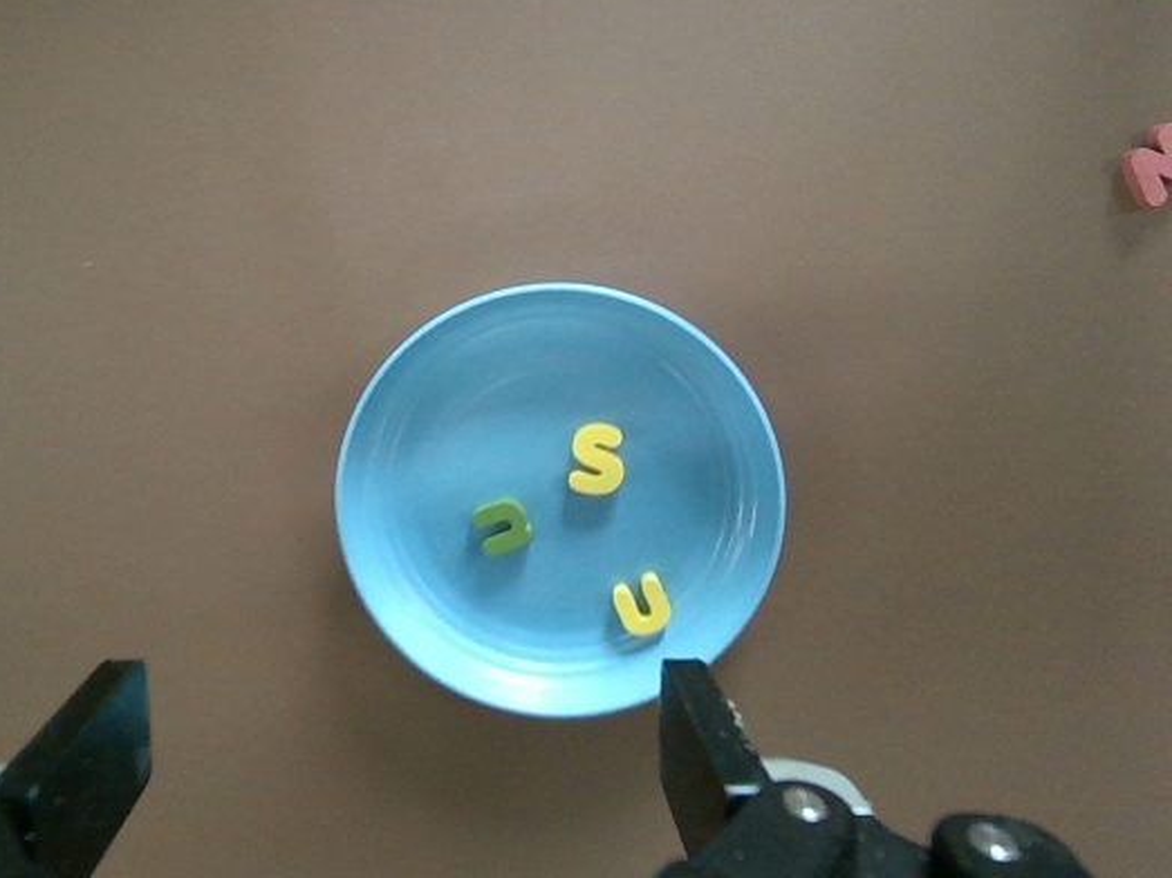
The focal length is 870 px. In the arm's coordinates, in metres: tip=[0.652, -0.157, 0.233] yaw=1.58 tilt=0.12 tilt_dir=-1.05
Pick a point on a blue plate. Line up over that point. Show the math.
Blue plate: at (467, 419)
Going straight down, the gripper lands at: (493, 411)
Offset right in the picture ≈ -0.012 m
Offset up in the picture ≈ -0.004 m
Picture right, in the arm's axes = (cos(yaw), sin(yaw)) = (cos(1.58), sin(1.58)) = (-0.009, 1.000)
Picture up, in the arm's axes = (-sin(yaw), cos(yaw)) = (-1.000, -0.009)
Move = offset right * picture right + offset up * picture up = -0.012 * (-0.009, 1.000) + (-0.004) * (-1.000, -0.009) = (0.004, -0.012) m
Goal = tip + move = (0.652, -0.157) + (0.004, -0.012) = (0.656, -0.169) m
Distance to move = sqrt(0.004^2 + (-0.012)^2) = 0.013 m
Lined up already (within 0.02 m)? 0.013 < 0.02, so yes
